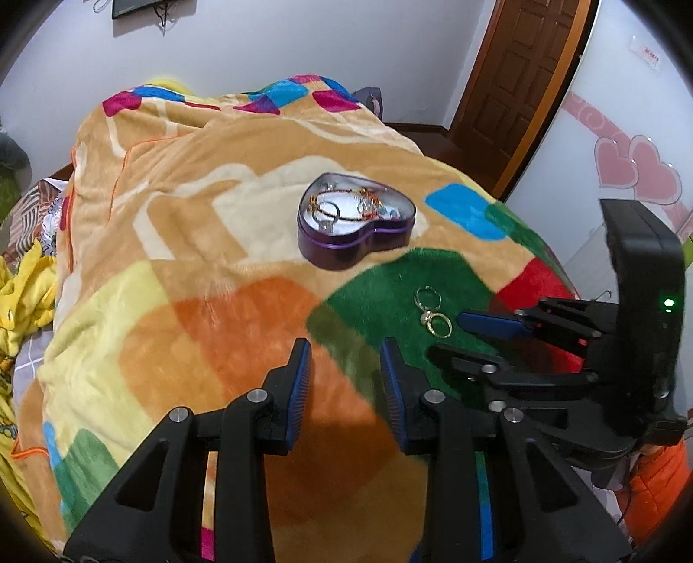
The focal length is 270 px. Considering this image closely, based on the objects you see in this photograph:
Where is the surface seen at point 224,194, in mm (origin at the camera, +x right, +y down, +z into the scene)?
(-125, -86, 242)

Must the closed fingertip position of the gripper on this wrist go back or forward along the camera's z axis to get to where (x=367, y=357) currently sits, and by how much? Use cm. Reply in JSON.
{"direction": "forward", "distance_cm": 3.3}

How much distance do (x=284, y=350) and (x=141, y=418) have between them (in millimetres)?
88

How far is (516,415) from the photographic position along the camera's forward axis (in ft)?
0.200

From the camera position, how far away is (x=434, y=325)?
0.184m

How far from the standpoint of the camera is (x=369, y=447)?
11.7cm

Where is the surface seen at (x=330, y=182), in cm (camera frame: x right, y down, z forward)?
(-1.7, -9.7, 25.5)

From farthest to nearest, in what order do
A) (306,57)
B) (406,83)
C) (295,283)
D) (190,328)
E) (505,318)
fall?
(406,83), (306,57), (295,283), (505,318), (190,328)

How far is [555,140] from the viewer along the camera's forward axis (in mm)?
749

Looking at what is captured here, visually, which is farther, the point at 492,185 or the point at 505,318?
the point at 492,185

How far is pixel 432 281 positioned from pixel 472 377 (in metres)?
0.093

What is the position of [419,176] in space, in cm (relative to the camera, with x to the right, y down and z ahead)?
(9.1, -13.0, 31.2)

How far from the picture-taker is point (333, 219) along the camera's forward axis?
214 mm

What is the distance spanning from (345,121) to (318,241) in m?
0.537

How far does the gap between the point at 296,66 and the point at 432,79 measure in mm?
1053

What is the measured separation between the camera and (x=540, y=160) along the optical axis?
858 millimetres

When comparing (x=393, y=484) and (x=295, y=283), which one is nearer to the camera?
(x=393, y=484)

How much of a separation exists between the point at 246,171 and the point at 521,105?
1925 millimetres

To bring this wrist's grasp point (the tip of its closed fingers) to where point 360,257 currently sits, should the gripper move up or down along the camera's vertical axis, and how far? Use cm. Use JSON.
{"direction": "up", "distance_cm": 5.2}

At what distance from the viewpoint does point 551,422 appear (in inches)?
3.11

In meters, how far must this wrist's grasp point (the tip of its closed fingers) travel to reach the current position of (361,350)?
0.039

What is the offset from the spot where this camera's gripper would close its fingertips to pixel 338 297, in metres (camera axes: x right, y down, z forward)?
(-0.006, -0.022, 0.062)

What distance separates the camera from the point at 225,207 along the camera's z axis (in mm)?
229

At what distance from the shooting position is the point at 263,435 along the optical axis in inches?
2.64

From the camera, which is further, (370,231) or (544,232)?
(544,232)

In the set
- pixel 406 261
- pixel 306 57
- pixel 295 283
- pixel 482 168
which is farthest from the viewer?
pixel 482 168
